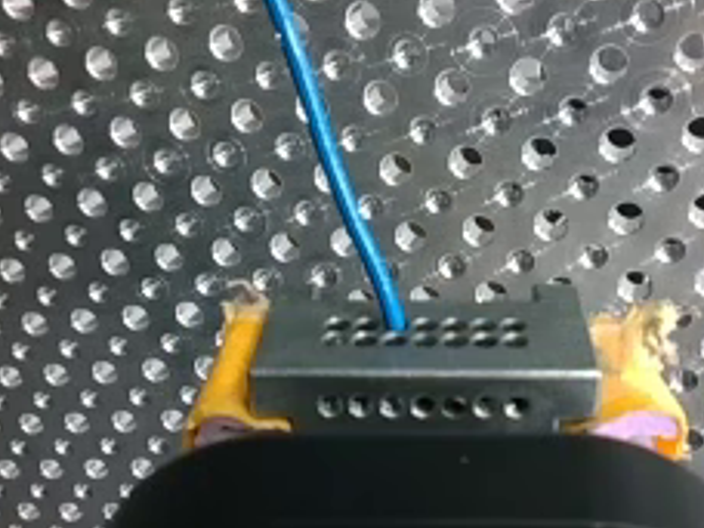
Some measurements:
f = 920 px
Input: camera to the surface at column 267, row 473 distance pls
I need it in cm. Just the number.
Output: 8.3
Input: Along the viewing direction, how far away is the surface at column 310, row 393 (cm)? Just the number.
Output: 11.6
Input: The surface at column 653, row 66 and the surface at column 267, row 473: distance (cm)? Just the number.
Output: 17.2
